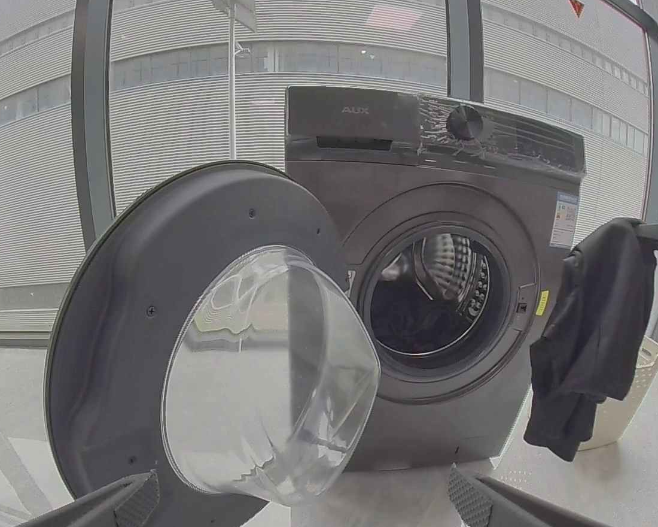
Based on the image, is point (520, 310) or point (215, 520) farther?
point (520, 310)

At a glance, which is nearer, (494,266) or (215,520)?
(215,520)

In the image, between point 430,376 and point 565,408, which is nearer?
point 565,408

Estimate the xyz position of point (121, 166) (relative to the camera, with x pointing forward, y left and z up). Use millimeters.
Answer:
(1130, 854, 438)

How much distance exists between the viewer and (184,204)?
215mm

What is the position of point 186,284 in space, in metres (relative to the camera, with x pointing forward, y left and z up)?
(0.221, 0.108, -0.014)

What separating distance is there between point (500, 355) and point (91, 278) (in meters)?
0.727

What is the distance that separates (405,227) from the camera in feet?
1.784

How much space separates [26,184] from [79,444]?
156.7 centimetres

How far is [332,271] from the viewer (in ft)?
1.466

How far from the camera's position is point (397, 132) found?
1.599 ft

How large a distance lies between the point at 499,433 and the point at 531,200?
22.73 inches

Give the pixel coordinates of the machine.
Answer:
[442, 267]

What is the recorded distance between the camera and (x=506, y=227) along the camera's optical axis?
557 millimetres

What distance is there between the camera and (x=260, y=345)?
0.281 meters

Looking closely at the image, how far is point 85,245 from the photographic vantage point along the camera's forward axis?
3.451ft

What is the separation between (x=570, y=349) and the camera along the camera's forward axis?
1.087 feet

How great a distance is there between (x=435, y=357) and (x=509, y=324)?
17.7 cm
